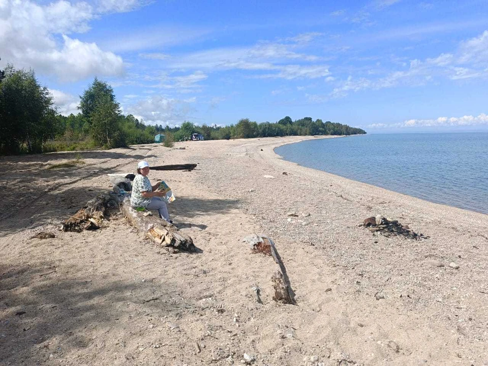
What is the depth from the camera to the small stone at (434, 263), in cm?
703.5
